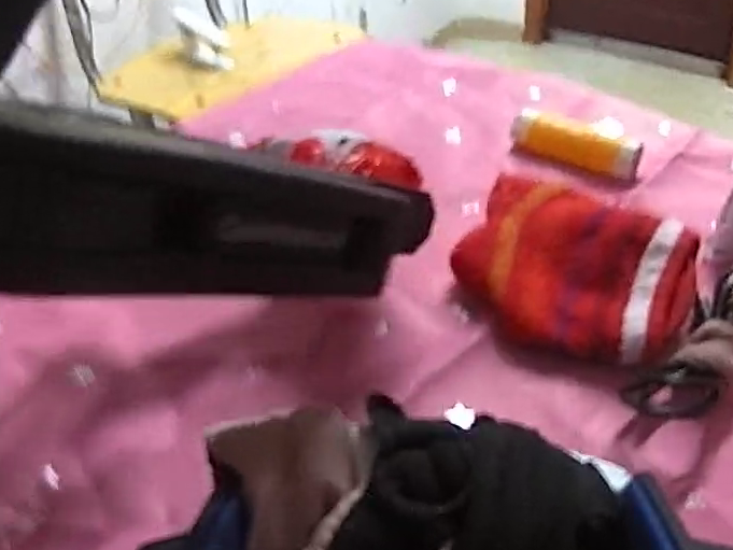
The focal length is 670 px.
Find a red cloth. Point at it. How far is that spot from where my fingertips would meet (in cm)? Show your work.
Where the fingertips would meet: pixel (444, 508), depth: about 12.9 cm
Red cloth: pixel (597, 280), depth: about 20.2 cm
Forward = object depth - fingertip depth = 20.2 - 12.9 = 7.3 cm
Right of the fingertips: about 4.8 cm
Down from the fingertips: about -5.1 cm
Total distance = sqrt(forward^2 + right^2 + down^2) = sqrt(7.3^2 + 4.8^2 + (-5.1)^2) = 10.1 cm
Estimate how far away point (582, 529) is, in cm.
10.6
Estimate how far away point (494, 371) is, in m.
0.191
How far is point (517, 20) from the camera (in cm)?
246.5
